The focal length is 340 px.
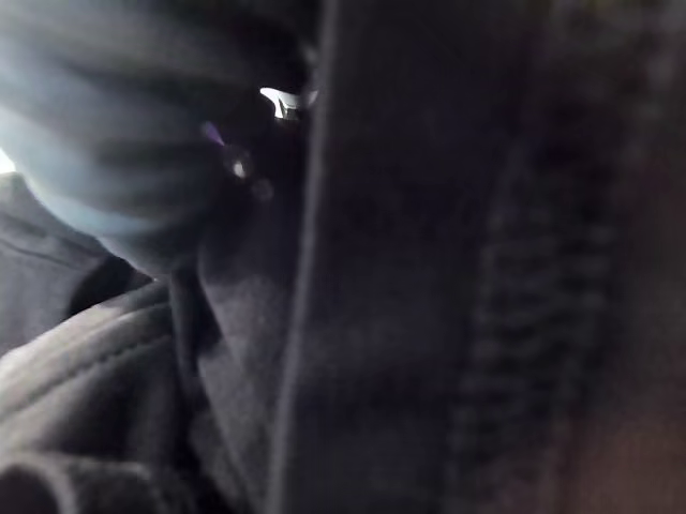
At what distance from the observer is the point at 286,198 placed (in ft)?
0.229

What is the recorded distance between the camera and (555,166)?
0.166 ft

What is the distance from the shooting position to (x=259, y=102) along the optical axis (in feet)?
0.214

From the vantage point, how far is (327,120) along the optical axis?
49mm

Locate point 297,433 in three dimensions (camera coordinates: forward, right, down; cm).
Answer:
(6.4, -0.6, 3.1)

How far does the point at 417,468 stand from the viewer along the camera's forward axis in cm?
6.3

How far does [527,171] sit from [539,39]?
0.106 ft

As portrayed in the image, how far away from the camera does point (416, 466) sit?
0.063 m

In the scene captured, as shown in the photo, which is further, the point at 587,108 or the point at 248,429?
the point at 248,429

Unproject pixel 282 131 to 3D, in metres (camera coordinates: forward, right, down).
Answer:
(0.072, -0.009, -0.030)

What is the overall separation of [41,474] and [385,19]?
8.3 cm

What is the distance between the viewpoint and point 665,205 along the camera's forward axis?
35 mm

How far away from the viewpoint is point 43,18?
0.045 metres

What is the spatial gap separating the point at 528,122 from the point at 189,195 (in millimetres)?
63

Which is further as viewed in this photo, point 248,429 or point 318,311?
point 248,429

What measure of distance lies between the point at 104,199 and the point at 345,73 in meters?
0.051

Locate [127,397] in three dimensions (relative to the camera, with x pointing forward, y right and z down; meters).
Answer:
(0.069, -0.041, 0.025)

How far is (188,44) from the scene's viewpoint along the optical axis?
48 millimetres

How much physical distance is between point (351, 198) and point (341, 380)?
0.032 meters

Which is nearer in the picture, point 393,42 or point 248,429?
point 393,42
